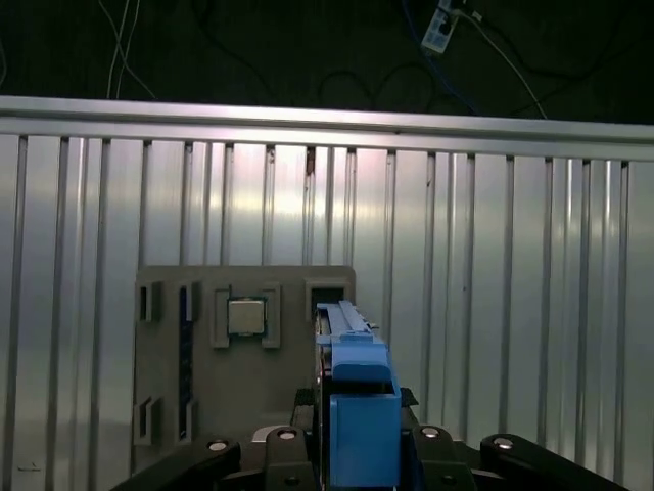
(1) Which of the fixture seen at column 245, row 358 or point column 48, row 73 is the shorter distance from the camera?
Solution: fixture seen at column 245, row 358
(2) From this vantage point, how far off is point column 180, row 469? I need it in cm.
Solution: 9.4
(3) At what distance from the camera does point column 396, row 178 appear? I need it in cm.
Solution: 40.3
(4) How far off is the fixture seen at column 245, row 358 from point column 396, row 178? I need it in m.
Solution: 0.228
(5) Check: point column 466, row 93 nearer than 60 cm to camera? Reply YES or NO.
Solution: NO
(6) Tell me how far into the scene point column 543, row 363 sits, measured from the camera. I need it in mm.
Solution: 405
